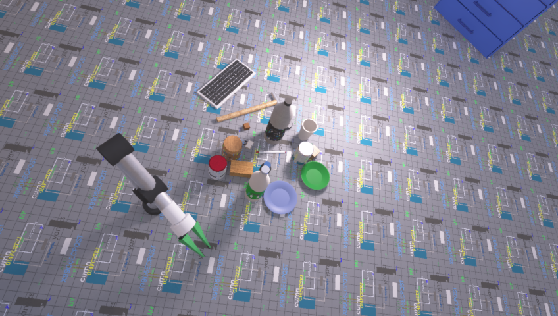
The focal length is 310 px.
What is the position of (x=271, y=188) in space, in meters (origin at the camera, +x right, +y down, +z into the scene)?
(-0.034, 0.137, 1.373)

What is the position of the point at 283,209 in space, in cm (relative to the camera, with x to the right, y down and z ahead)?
(2.2, 22.4, 134.9)

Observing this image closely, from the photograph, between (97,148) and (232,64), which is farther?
(232,64)

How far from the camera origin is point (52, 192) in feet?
3.88

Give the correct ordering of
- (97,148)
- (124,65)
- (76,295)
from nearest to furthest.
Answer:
(97,148) → (76,295) → (124,65)

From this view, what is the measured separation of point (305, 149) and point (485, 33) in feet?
5.21

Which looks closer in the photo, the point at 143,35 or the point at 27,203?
the point at 27,203

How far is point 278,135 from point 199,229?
536 millimetres

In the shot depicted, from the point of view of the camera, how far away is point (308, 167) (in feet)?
4.78

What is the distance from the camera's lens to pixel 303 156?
1371mm

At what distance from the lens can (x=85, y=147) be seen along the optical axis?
1.27 meters

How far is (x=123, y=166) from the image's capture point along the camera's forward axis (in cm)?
91.5

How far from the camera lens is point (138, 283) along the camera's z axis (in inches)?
44.35

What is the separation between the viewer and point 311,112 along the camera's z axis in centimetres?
159.5

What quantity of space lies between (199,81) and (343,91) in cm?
76.9

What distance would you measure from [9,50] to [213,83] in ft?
2.94

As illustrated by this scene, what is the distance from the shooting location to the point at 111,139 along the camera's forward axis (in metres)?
0.88
